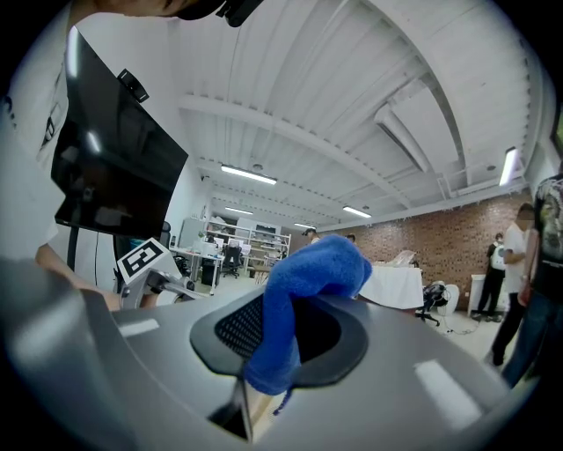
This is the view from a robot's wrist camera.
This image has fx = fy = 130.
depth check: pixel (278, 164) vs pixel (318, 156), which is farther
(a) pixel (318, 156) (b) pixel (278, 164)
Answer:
(b) pixel (278, 164)
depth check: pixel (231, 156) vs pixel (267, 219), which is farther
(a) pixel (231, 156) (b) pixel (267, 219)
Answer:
(b) pixel (267, 219)
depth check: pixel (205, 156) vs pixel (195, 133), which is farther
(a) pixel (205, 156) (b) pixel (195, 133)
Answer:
(a) pixel (205, 156)
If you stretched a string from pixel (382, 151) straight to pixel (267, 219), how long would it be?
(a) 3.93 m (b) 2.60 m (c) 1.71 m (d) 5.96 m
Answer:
(a) 3.93 m
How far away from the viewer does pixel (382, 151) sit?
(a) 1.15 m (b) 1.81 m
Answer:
(b) 1.81 m
